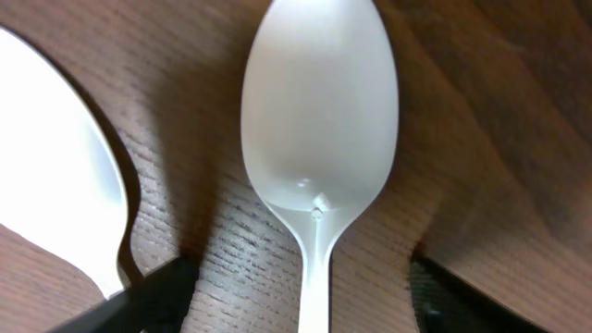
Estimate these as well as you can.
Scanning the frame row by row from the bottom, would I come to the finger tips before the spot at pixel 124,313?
No.

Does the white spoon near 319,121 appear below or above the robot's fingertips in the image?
Above.

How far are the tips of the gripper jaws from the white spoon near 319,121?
0.050 m.

